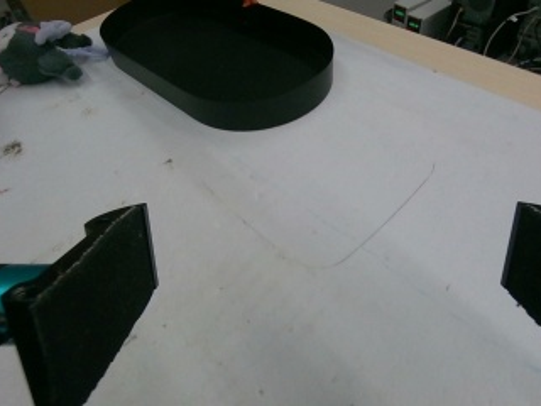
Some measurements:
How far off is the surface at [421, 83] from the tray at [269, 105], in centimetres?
around 14.8 cm
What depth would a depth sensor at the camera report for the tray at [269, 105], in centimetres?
around 29.8 cm
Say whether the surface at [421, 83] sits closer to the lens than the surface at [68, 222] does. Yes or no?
no
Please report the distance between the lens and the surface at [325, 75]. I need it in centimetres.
around 31.4 cm
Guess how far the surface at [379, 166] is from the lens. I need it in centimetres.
around 27.3 cm
